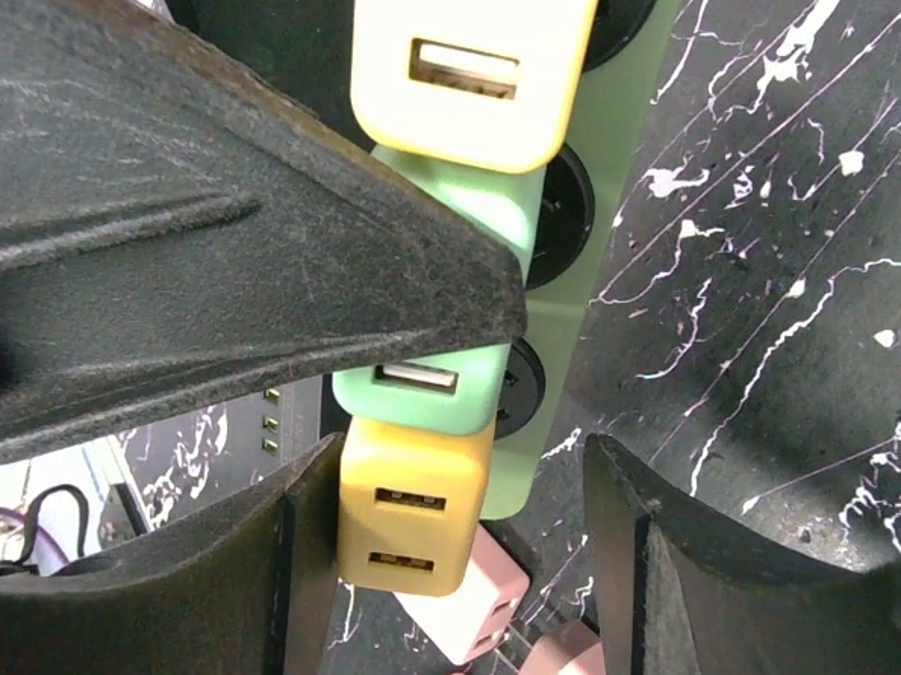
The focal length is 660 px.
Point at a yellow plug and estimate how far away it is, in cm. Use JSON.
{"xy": [465, 64], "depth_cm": 7.4}
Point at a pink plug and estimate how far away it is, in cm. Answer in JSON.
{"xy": [461, 619], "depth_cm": 24.5}
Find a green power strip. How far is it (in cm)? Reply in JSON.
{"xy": [609, 114], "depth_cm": 11.3}
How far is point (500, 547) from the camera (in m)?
0.26
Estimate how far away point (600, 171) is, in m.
0.12
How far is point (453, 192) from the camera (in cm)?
8.1
